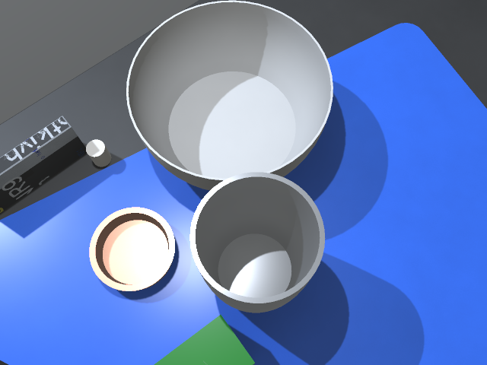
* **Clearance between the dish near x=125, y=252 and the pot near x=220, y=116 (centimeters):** 3.2
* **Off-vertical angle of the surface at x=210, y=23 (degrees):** 8
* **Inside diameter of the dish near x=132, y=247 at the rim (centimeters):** 5.4
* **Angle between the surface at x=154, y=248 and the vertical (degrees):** 90
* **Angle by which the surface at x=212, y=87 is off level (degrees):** 0
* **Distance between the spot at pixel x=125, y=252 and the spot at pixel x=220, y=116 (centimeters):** 13.4
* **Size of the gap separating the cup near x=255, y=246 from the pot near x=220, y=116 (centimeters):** 1.0
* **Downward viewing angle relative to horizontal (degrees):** 69
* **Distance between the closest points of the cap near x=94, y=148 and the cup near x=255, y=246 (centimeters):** 11.2
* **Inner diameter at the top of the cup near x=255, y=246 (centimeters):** 7.0
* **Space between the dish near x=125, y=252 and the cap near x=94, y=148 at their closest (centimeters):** 4.6
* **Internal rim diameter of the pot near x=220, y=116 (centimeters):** 14.3
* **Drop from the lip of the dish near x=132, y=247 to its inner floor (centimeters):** 1.2
